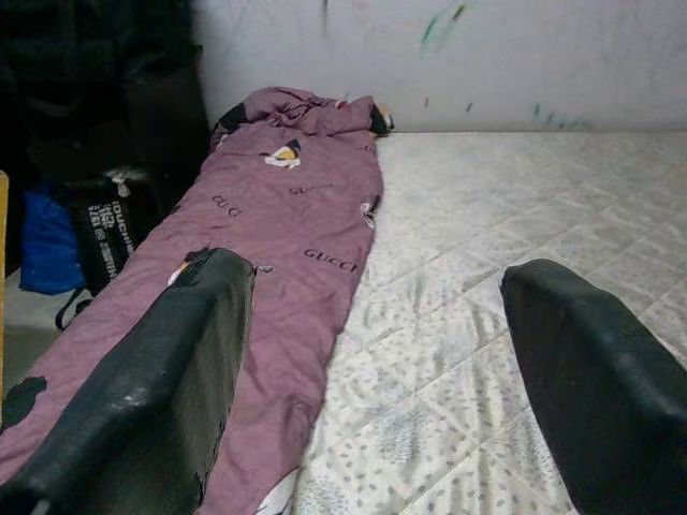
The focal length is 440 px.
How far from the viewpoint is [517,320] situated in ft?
0.318

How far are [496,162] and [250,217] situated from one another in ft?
1.984

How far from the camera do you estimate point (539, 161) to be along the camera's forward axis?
1.044m

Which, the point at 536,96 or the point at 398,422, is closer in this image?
the point at 398,422

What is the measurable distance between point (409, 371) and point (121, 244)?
95.0 cm

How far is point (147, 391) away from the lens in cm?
5.5

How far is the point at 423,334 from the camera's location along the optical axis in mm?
598

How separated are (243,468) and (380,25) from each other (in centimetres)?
110.0

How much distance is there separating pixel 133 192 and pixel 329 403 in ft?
2.858

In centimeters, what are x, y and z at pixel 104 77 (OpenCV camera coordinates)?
(-50.2, -36.6, 91.1)

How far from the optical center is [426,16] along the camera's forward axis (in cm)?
111.8

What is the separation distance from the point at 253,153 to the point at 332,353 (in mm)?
644

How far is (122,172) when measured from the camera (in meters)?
1.080

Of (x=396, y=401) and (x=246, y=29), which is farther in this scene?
(x=246, y=29)

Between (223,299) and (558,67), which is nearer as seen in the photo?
(223,299)

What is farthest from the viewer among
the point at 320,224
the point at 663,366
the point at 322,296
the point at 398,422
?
the point at 320,224

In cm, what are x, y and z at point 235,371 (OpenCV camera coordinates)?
(-2.2, 2.4, 8.8)

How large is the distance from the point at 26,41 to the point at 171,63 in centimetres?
26.8

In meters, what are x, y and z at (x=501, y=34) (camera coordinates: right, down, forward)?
(0.405, -0.558, 1.117)

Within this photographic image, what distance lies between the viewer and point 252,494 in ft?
1.309

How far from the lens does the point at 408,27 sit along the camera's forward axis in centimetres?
113.7

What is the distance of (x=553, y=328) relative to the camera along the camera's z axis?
79mm

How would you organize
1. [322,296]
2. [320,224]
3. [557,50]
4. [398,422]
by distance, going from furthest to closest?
[557,50] > [320,224] > [322,296] > [398,422]
